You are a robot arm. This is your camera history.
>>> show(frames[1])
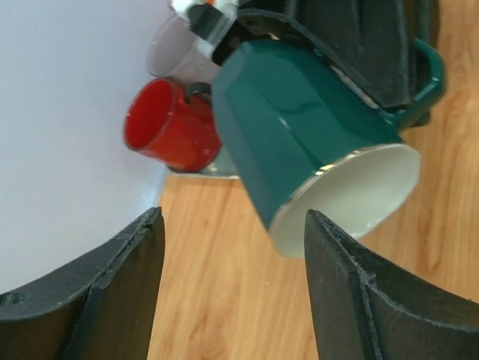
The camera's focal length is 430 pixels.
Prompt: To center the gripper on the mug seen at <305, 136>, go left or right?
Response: Right

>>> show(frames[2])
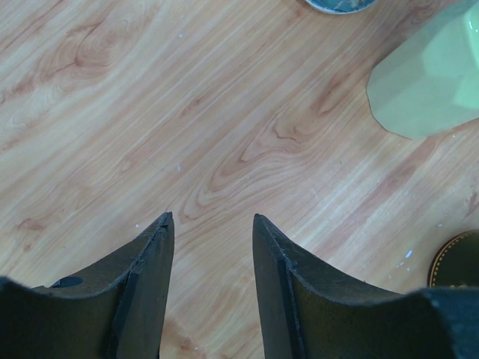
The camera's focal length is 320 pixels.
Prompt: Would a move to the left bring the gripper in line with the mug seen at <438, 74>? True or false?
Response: False

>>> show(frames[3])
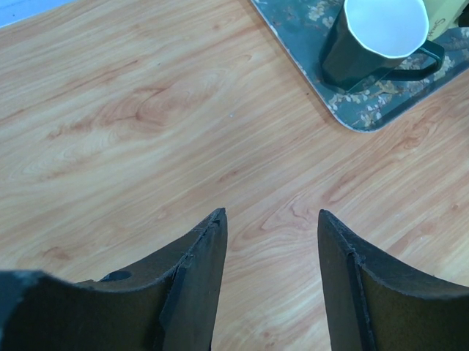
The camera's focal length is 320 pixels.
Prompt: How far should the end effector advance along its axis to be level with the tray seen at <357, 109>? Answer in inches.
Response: Around 9.1 inches

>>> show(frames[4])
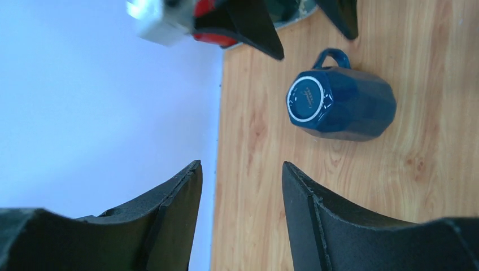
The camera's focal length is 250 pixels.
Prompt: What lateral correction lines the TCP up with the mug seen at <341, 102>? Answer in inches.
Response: Right: 3.6 inches

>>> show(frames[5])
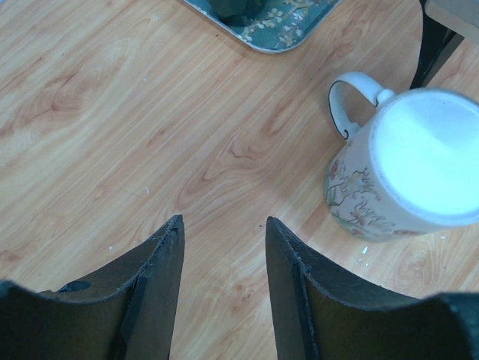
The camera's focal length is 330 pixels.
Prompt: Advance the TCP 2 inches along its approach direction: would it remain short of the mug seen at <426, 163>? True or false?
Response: True

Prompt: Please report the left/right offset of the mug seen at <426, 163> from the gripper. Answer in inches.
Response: Right: 5.3 inches

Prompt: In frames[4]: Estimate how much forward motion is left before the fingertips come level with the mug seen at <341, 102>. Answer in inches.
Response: Around 3.6 inches

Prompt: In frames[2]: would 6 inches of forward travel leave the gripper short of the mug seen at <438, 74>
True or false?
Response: False

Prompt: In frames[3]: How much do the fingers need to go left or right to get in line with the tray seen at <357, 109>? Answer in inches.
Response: Right: 4.0 inches

